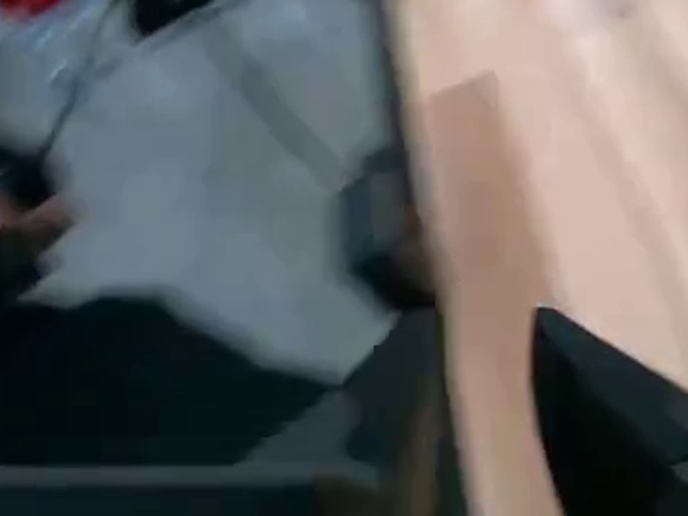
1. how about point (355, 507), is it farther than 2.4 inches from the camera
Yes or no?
no
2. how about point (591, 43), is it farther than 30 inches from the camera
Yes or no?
no
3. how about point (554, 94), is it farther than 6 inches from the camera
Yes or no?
yes
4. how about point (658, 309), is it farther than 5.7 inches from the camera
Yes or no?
yes
